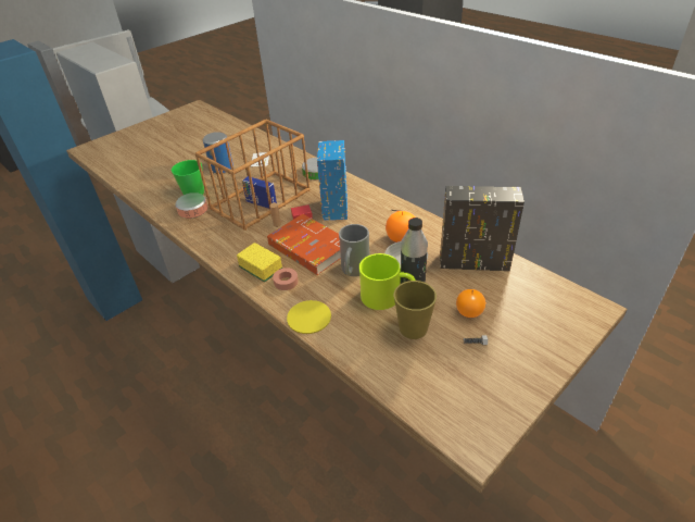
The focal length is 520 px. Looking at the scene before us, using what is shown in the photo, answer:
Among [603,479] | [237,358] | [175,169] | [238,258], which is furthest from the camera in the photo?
[237,358]

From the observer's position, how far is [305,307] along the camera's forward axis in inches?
45.87

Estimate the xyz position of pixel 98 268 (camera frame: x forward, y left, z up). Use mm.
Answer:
(2235, 1073, -30)

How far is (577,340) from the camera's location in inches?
41.72

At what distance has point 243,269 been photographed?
1275 mm

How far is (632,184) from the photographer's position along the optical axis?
51.96 inches

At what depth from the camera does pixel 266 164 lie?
5.447ft

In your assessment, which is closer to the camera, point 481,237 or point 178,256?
point 481,237

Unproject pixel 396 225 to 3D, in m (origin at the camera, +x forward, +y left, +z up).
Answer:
(1.276, -0.121, 0.087)

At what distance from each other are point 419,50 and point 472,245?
0.734m

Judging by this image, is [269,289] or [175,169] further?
[175,169]

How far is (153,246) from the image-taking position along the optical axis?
2470 mm

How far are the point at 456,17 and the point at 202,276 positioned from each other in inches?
66.64

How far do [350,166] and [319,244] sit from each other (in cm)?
91.1

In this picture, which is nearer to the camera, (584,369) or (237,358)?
(584,369)

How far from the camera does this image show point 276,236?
1327 mm

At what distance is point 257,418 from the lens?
6.437 ft

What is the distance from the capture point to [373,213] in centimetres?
143.1

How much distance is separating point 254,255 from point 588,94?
35.99 inches

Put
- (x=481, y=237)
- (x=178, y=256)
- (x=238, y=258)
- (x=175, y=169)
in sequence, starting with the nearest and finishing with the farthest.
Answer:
(x=481, y=237), (x=238, y=258), (x=175, y=169), (x=178, y=256)

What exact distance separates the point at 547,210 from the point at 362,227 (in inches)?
25.63

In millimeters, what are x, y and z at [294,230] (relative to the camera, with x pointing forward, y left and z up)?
(1344, 136, 80)

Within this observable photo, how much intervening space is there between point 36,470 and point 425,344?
1.590 meters
